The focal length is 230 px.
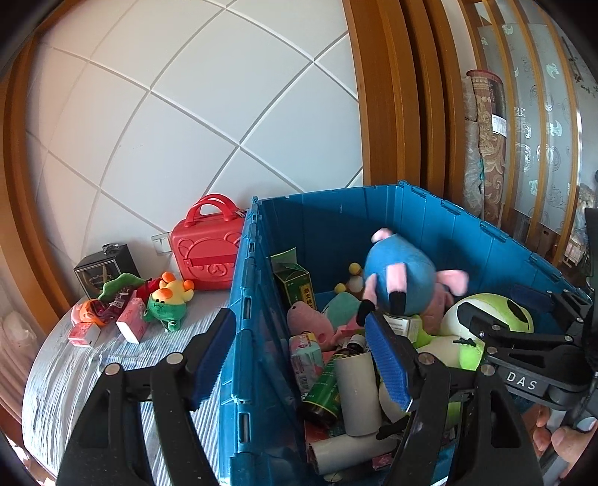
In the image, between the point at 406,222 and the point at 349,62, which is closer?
the point at 406,222

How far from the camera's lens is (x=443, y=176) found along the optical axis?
766 mm

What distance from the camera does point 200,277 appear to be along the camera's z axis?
68.5 cm

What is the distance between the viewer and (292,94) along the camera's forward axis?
66.7 centimetres

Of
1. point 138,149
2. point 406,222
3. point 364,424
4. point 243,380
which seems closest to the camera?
point 243,380

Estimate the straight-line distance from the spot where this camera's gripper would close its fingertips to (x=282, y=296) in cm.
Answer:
32.2

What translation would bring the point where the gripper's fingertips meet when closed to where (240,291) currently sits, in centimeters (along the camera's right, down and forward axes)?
(-5.6, 0.4, 8.7)

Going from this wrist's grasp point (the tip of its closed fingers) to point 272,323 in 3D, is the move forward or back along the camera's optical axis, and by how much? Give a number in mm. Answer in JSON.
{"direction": "forward", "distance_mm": 129}

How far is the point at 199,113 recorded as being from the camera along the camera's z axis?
24.69 inches

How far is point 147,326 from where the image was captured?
1.918ft

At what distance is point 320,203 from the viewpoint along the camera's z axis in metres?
0.564

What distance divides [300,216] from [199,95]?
562 millimetres

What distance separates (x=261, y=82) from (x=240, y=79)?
2.97 inches

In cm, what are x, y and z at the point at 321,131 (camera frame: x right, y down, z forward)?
(8.4, -43.9, 74.9)

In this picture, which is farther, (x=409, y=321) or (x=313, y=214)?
(x=313, y=214)

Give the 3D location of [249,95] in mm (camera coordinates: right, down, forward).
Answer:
(-165, -537, 638)

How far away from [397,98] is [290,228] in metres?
0.600

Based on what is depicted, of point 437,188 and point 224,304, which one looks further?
point 437,188

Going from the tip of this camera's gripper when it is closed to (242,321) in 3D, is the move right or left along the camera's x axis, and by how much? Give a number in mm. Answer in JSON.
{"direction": "left", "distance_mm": 45}

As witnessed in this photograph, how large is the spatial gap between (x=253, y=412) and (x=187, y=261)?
637mm

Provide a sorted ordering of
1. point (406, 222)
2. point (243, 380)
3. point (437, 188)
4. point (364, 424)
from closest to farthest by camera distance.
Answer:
point (243, 380) → point (364, 424) → point (406, 222) → point (437, 188)

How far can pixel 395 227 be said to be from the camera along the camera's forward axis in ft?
1.967

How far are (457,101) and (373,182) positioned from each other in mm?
561

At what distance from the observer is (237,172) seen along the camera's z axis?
75.6 cm

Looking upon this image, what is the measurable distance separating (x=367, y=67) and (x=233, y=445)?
2.984ft

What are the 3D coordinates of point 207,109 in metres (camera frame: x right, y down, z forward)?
(-0.307, -0.486, 0.629)

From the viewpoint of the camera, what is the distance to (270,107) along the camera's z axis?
67.5 centimetres
